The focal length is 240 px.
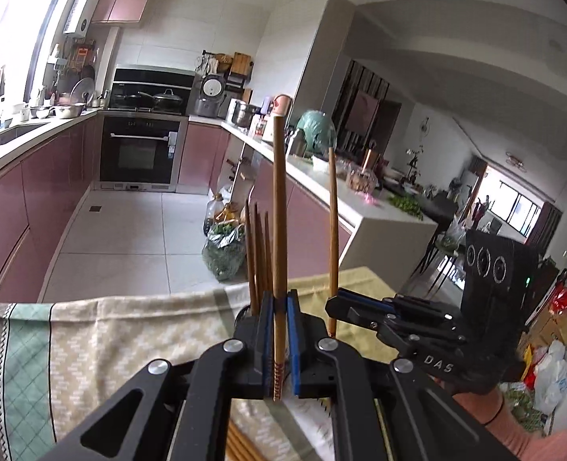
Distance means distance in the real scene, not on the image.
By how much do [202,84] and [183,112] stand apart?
1.390 feet

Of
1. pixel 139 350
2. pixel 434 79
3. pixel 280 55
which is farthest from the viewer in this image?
pixel 434 79

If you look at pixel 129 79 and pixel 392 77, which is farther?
pixel 392 77

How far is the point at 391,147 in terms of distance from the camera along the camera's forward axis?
4146 millimetres

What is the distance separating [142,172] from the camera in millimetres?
2027

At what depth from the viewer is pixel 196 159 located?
7.292 ft

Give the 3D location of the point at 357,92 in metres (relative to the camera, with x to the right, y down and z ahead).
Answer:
(1.147, -2.120, 3.222)

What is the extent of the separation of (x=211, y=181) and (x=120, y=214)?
1.001 meters

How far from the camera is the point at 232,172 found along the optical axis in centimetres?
191.2

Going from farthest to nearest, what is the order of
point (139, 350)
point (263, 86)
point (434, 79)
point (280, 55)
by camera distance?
point (434, 79), point (263, 86), point (280, 55), point (139, 350)

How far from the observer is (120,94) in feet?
5.865

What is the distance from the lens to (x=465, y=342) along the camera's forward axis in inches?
5.09

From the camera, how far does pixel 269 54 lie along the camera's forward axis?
205.9cm

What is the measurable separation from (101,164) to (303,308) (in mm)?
2319

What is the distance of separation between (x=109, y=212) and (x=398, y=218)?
202.7 cm

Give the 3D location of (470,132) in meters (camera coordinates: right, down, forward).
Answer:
(3.999, -2.097, 3.764)

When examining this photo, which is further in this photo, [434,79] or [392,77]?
[392,77]

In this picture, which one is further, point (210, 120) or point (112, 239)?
point (210, 120)

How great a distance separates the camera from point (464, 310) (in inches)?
6.59

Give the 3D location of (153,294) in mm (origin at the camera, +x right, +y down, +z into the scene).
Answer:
(-717, 348, 1178)

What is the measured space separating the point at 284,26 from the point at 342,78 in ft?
4.810

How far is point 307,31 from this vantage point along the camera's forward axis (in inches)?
58.20

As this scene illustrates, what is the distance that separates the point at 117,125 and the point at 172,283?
155.4 centimetres
